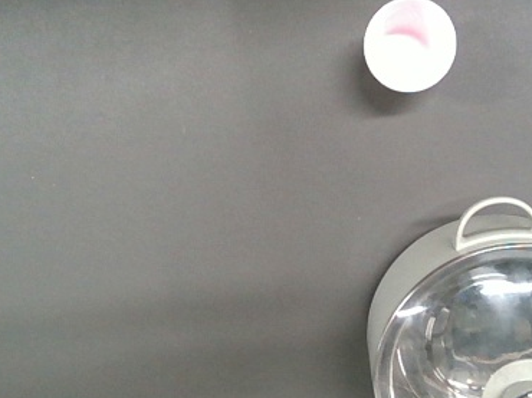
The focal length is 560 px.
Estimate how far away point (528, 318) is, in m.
0.570
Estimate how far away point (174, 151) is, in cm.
57.0
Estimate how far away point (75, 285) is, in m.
0.602
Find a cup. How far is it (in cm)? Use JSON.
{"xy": [409, 43], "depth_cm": 53.8}
